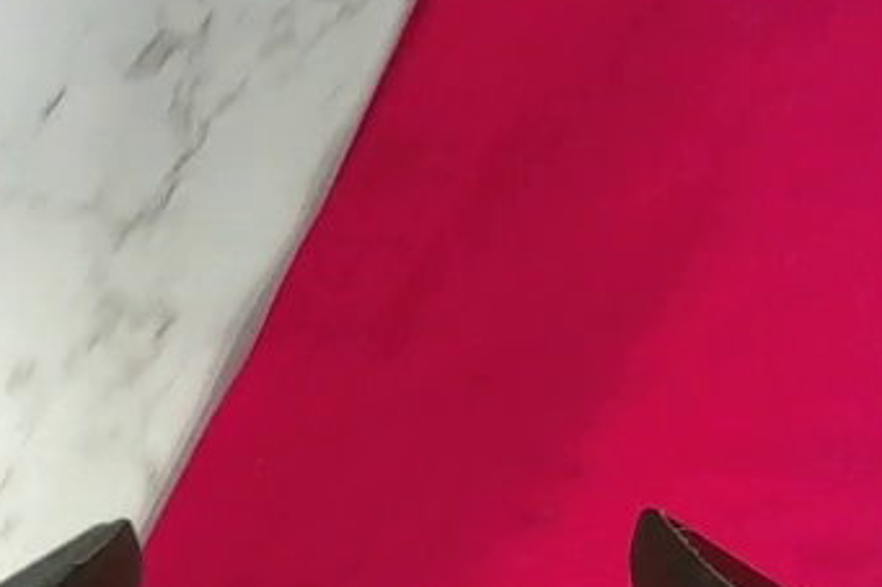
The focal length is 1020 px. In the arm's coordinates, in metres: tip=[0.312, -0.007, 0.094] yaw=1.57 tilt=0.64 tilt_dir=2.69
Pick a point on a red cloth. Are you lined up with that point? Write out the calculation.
Red cloth: pixel (702, 228)
Where the gripper would land if it went straight down: (270, 397)
Gap right in the image ≈ 0.106 m
Gap up in the image ≈ 0.032 m
Image right, in the arm's axes = (cos(yaw), sin(yaw)) = (cos(1.57), sin(1.57)) = (0.001, 1.000)
Image up, in the arm's axes = (-sin(yaw), cos(yaw)) = (-1.000, 0.001)
Move = gap right · image right + gap up · image up = 0.106 · (0.001, 1.000) + 0.032 · (-1.000, 0.001) = (-0.032, 0.106) m
Target = tip + move = (0.312, -0.007) + (-0.032, 0.106) = (0.280, 0.099) m
Distance to move = √((-0.032)² + 0.106²) = 0.111 m
Lined up (within 0.02 m)? 0.111 ≥ 0.02, so no
